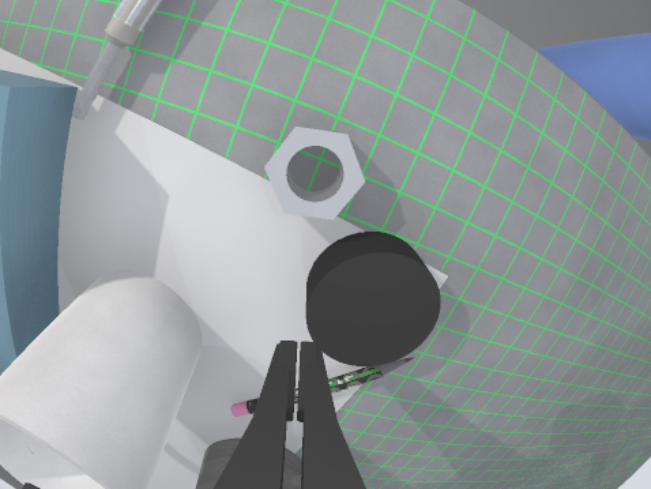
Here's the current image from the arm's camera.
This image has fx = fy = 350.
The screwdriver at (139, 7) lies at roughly 95 millimeters from the camera.
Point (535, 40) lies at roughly 852 millimeters from the camera.
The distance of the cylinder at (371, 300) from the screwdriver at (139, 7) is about 148 millimeters.
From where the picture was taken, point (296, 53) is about 120 millimeters away.
